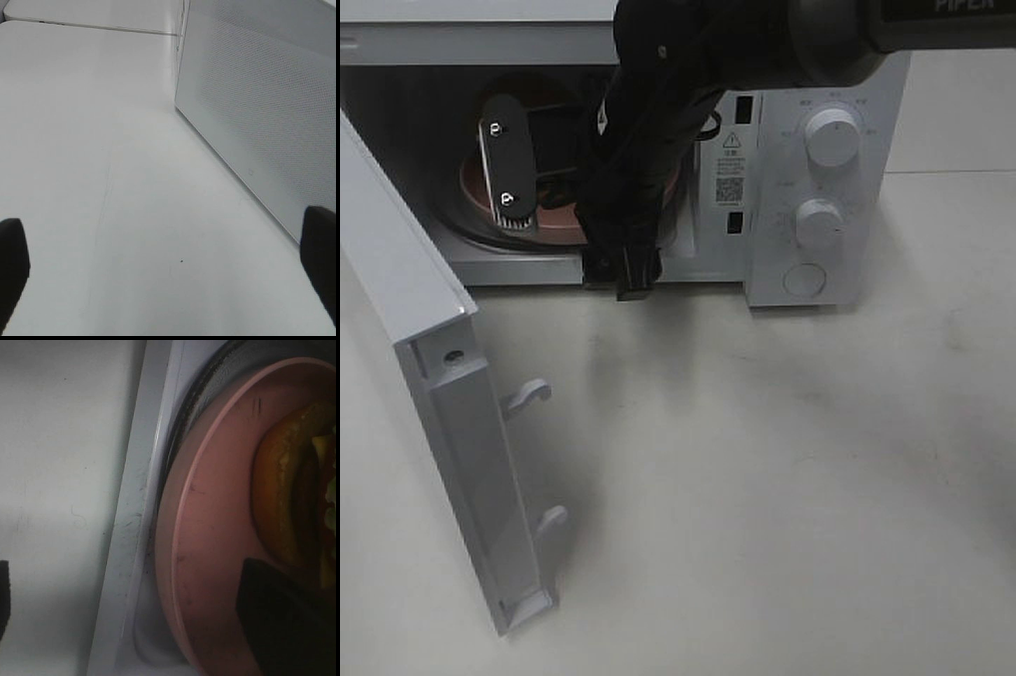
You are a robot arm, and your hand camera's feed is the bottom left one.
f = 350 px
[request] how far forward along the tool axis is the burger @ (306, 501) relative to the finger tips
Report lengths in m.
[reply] 0.087 m or so.
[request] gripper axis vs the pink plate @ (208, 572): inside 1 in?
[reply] No
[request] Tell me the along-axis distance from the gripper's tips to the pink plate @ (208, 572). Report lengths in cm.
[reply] 8.9 cm in the pointing direction.
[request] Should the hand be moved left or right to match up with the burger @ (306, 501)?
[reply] right
